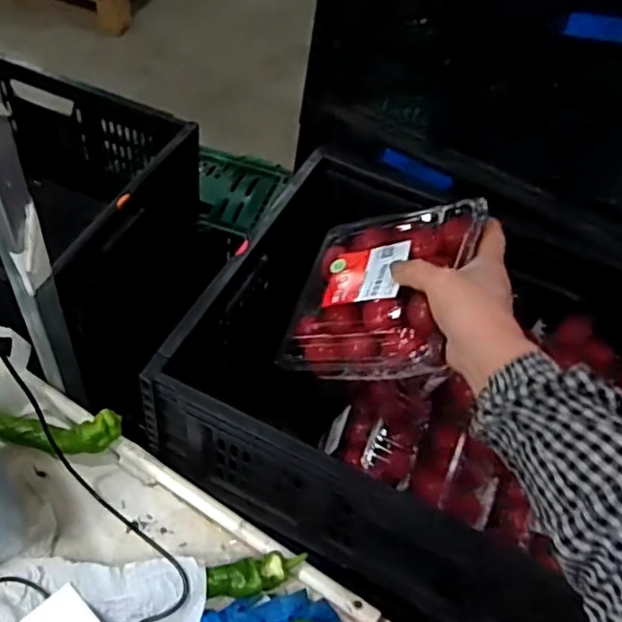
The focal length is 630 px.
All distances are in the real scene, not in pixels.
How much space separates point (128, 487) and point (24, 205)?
12.19 inches

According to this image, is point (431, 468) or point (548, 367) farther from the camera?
point (431, 468)

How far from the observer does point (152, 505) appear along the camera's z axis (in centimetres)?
63.8

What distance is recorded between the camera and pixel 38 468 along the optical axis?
644 millimetres

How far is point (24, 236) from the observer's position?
0.528 m

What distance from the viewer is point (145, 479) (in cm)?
65.2

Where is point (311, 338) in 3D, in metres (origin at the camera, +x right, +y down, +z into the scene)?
(-0.004, 0.031, 0.617)

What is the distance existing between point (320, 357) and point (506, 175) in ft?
1.152

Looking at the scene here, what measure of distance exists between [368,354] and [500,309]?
121mm

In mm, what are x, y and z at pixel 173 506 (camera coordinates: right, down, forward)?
(-149, 212, 643)

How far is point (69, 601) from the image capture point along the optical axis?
0.559 m

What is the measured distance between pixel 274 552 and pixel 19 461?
0.300 m

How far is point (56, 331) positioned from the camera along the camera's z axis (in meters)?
0.632

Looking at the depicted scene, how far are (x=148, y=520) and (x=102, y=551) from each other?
0.060 m

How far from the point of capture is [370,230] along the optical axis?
66.0cm

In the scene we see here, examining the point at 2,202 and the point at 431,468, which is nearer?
the point at 2,202

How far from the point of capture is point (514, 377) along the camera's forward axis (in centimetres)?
46.8

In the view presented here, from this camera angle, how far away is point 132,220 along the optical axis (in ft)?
3.018

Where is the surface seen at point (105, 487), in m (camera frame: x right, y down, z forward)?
(-0.225, 0.193, 0.642)

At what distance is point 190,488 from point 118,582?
129mm
